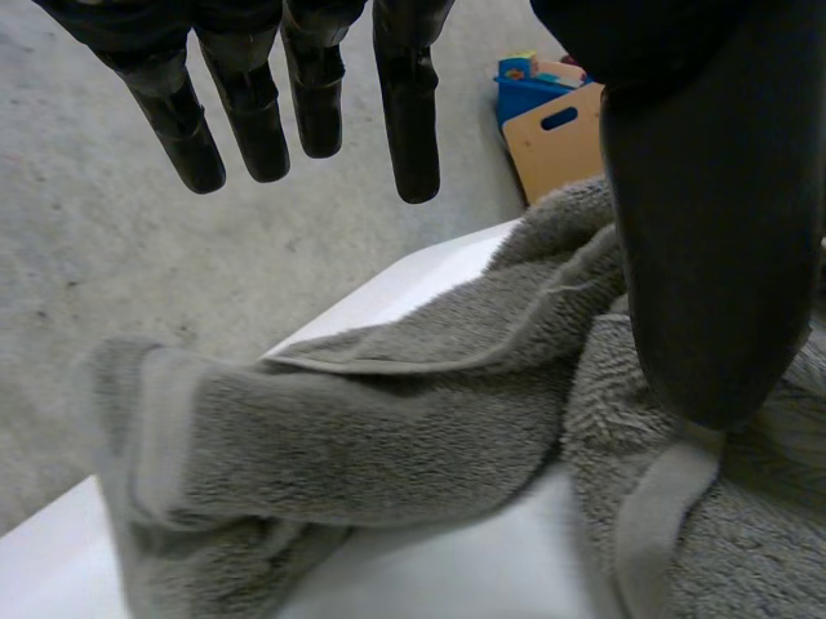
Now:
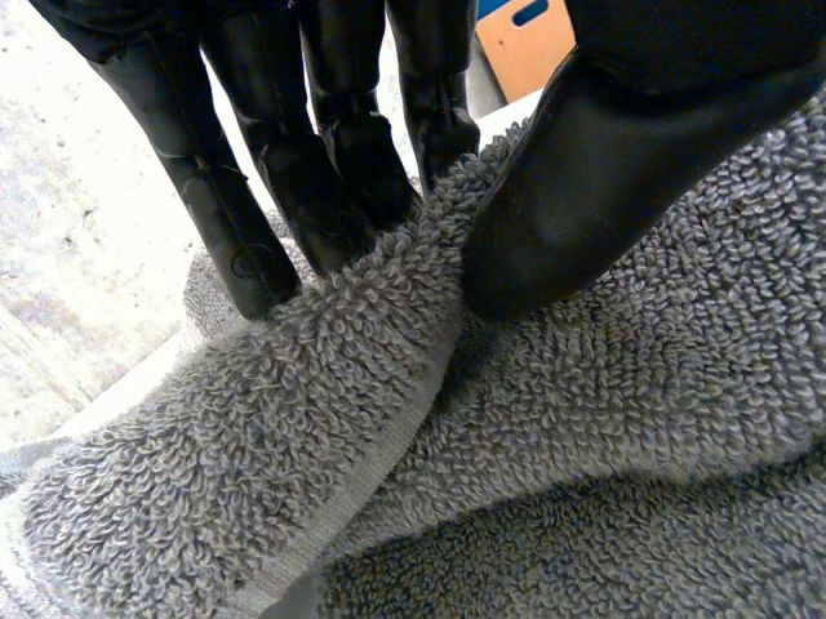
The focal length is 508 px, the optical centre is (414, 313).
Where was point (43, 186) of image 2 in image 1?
[26, 251]
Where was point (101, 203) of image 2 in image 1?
[90, 275]
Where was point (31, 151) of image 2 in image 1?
[19, 211]
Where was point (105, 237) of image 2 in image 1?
[86, 314]
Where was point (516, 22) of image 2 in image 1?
[544, 127]
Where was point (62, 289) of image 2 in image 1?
[22, 373]
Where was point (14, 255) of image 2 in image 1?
out of view
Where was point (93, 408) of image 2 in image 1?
[28, 528]
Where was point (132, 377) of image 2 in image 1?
[87, 487]
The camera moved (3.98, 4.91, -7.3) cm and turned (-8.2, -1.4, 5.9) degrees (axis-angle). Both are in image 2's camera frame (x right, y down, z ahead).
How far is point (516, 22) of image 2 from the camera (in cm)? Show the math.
In image 1: (544, 127)
Lens distortion: small
Without the rotation = (544, 127) rotated by (8.2, 1.4, -5.9) degrees = (541, 23)
Shift in x = 541 - 516 = 25 px
Pixels from centre = 541 - 414 = 127 px
Depth = (focal length * move right - pixels from centre * move ahead) / shift = (508 * 3.98 - 127 * (-7.3)) / 25 = (2021.84 - (-927.1)) / 25 = 2948.94 / 25 = 118.0 cm
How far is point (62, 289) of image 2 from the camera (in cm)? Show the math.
In image 1: (22, 373)
Lens distortion: small
Without the rotation = (22, 373) rotated by (8.2, 1.4, -5.9) degrees = (50, 338)
Shift in y = 338 - 289 = 49 px
Pixels from centre = 338 - 313 = 25 px
Depth = (focal length * move down - pixels from centre * move ahead) / shift = (508 * 4.91 - 25 * (-7.3)) / 49 = (2494.28 - (-182.5)) / 49 = 2676.78 / 49 = 54.6 cm
